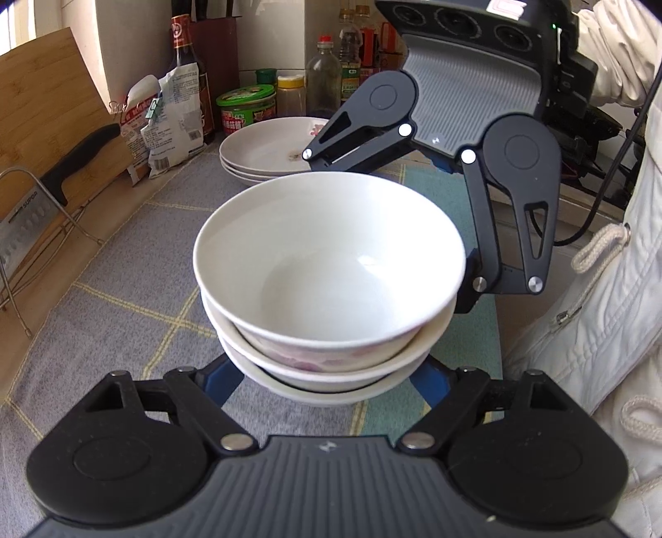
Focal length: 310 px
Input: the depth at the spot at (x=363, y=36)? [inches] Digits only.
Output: 20.8
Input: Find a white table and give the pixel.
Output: no white table in this image
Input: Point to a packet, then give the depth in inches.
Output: (x=165, y=123), 14.6 in
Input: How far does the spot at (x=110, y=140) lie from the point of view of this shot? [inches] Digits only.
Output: 11.3
